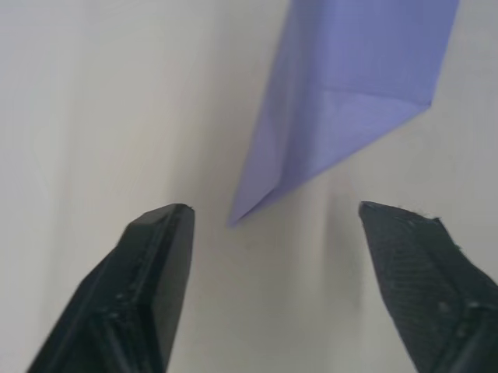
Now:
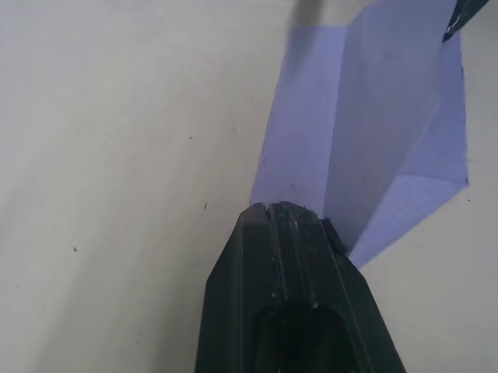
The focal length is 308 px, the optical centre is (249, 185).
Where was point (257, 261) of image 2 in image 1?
on the gripper
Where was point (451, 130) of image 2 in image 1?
out of view
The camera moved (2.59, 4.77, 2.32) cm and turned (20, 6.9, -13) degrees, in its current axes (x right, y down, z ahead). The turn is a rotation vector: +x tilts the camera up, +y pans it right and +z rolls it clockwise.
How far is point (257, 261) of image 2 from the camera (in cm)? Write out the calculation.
In image 1: it moves with the camera, so can't triangulate
Depth by eye ≈ 6.1 cm
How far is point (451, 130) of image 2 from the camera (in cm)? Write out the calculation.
In image 1: out of view, so can't triangulate
Depth by eye ≈ 10.4 cm
